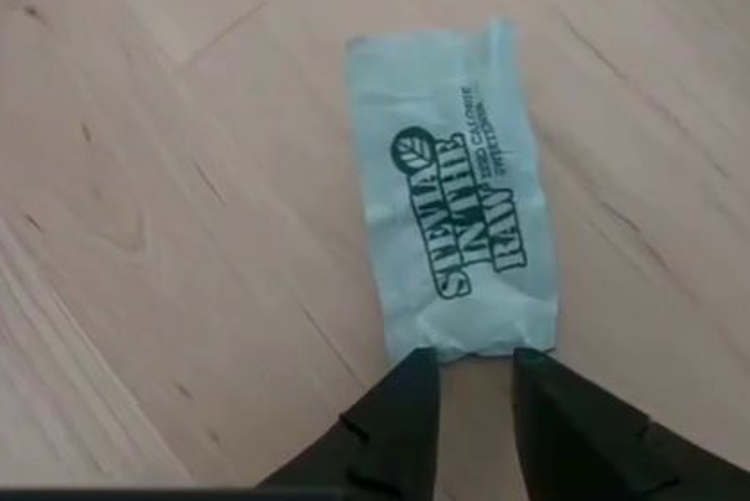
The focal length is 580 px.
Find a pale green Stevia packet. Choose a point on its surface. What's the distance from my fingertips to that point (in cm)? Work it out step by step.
Where the fingertips would meet: pixel (472, 370), depth ≈ 10.9 cm
Pale green Stevia packet: pixel (442, 133), depth ≈ 10.9 cm
Ahead = object depth - fingertip depth = 10.9 - 10.9 = 0.0 cm
Right of the fingertips ≈ -0.6 cm
Down from the fingertips ≈ -4.4 cm
Distance = √(ahead² + right² + down²) = √(0.0² + (-0.6)² + (-4.4)²) = 4.4 cm
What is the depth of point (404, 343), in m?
0.10
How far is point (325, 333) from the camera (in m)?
0.11
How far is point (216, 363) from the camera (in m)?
0.11
